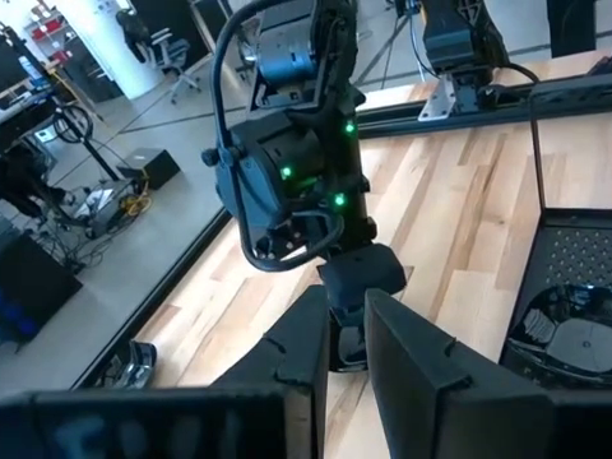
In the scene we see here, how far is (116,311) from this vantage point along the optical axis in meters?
2.25

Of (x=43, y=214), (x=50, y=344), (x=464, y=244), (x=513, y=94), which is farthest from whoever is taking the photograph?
(x=43, y=214)

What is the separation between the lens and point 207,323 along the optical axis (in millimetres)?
543

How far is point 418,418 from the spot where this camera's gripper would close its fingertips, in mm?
44

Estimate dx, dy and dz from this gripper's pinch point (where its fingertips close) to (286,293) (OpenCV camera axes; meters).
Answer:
(-0.036, 0.061, 0.410)

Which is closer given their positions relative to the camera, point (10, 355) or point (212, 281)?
point (212, 281)

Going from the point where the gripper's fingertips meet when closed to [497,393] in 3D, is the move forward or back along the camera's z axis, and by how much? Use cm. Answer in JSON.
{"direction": "back", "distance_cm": 5.2}

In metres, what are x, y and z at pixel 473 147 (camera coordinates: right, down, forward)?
(0.236, -0.116, 0.577)

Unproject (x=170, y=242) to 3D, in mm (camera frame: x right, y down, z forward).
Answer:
(-842, 84, 2565)

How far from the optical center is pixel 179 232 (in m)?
2.61

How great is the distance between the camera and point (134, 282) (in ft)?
7.86

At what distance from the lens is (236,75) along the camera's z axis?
171.28 inches

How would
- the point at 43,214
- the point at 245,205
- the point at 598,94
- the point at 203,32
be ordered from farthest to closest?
the point at 203,32
the point at 43,214
the point at 598,94
the point at 245,205

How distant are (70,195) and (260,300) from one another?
3.48 metres

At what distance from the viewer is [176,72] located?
4876 mm

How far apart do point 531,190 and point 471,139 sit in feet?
0.49

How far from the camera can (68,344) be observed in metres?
2.22

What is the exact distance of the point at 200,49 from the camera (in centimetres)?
486.2

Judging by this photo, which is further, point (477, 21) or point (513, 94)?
point (513, 94)

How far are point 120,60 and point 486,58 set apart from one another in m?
5.12

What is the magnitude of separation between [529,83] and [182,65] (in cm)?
481.0

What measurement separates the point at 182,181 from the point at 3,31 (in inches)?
55.49

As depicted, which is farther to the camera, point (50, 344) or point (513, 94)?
point (50, 344)

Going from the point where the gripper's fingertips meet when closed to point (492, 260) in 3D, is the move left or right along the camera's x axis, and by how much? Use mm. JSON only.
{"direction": "right", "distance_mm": 181}

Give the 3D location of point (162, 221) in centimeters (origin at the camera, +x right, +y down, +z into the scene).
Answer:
(-98.6, -5.6, 284.4)

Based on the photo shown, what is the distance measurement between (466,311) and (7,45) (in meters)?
3.20

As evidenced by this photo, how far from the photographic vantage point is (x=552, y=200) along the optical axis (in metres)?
0.45
